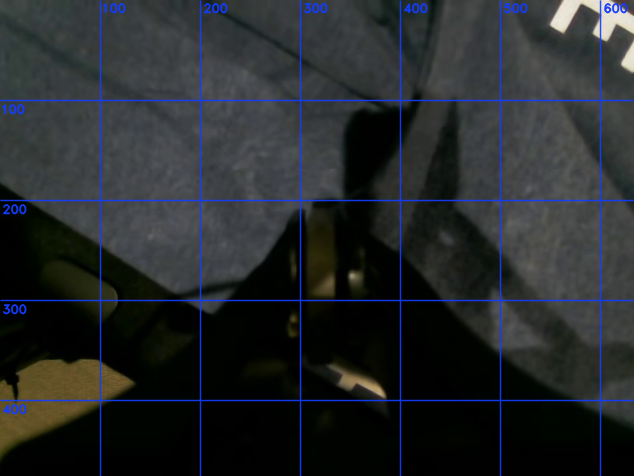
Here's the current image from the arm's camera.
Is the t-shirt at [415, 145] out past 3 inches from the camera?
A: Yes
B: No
A: Yes
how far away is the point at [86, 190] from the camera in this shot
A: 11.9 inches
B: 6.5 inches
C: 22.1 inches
B: 6.5 inches
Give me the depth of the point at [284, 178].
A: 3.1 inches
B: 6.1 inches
B: 6.1 inches
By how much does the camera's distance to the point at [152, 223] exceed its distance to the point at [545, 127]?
0.9 inches
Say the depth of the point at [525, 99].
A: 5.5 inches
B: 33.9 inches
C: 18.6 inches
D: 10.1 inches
A: 5.5 inches
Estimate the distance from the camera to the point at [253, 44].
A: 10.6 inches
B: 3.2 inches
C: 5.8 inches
C: 5.8 inches
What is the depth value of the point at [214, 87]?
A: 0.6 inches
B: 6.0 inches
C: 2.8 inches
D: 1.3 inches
B: 6.0 inches
